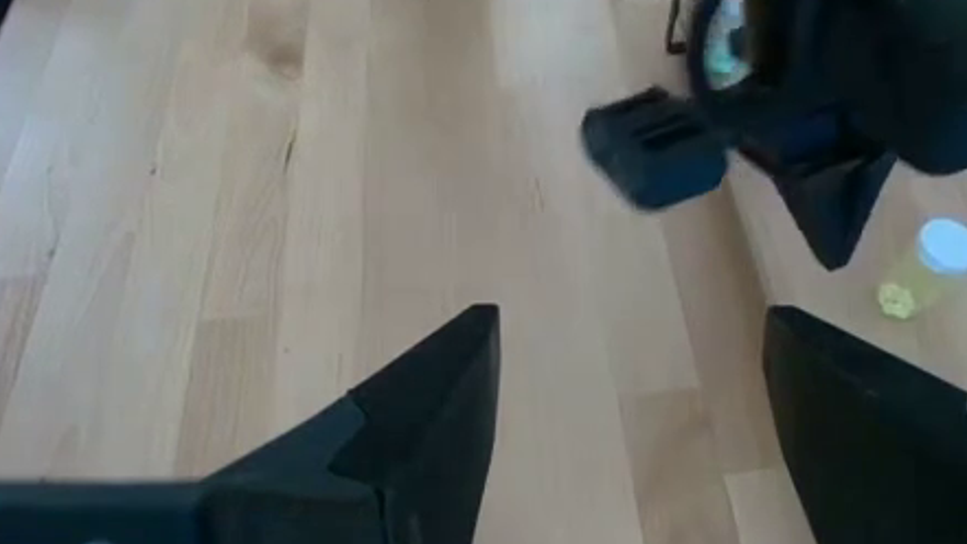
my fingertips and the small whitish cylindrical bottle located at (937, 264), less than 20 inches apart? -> Yep.
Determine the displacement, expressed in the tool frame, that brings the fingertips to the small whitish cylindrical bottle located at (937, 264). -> 6.3 inches right, 3.2 inches down, 7.8 inches forward.
